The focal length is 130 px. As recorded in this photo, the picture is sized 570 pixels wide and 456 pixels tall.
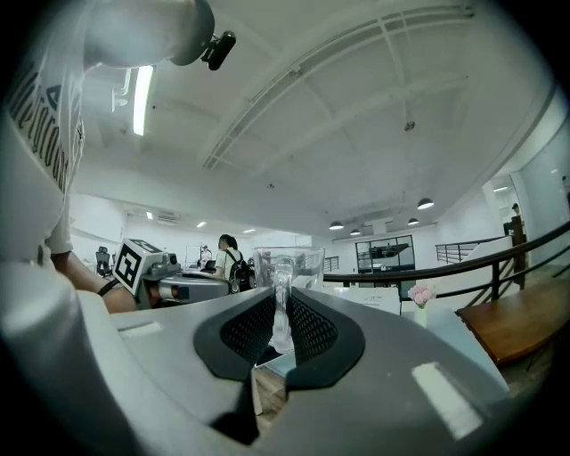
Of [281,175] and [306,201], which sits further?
[306,201]

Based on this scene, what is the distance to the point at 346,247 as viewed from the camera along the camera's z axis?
660.0 centimetres

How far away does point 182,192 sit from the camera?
2.658m

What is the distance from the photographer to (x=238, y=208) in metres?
3.683

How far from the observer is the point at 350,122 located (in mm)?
2070

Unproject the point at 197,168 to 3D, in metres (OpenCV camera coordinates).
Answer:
(-2.237, -1.326, 2.854)

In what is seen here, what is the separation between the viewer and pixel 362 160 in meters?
3.257

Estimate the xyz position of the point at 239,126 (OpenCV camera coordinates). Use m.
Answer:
(-0.847, -1.682, 2.009)

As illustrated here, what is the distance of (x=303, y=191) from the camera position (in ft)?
15.401

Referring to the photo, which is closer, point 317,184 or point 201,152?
point 201,152

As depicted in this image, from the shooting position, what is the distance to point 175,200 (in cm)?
254.9

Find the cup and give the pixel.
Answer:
[289, 262]

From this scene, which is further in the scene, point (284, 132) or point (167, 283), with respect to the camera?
point (284, 132)

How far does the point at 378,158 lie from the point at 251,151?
3.348m

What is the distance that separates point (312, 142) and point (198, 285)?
10.929ft

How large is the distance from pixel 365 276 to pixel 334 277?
0.982 feet

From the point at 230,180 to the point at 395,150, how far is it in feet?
14.863

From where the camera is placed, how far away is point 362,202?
5432mm
